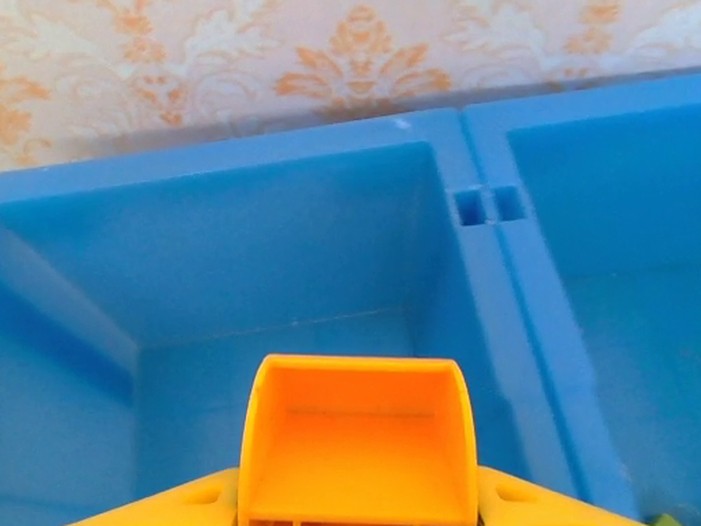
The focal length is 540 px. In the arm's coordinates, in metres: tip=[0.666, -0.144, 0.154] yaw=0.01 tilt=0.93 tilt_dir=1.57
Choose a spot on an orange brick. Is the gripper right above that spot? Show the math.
Orange brick: at (360, 474)
Spot straight below the gripper: (355, 495)
Error right in the picture ≈ 0.001 m
Error up in the picture ≈ 0.000 m
Picture right, in the arm's axes = (cos(yaw), sin(yaw)) = (cos(0.01), sin(0.01)) = (1.000, 0.010)
Picture up, in the arm's axes = (-sin(yaw), cos(yaw)) = (-0.010, 1.000)
Move = error right · picture right + error up · picture up = 0.001 · (1.000, 0.010) + 0.000 · (-0.010, 1.000) = (0.001, 0.000) m
Goal = tip + move = (0.666, -0.144) + (0.001, 0.000) = (0.667, -0.144) m
Length of the move = √(0.001² + 0.000²) = 0.001 m
Lined up (within 0.02 m)? 0.001 < 0.02, so yes
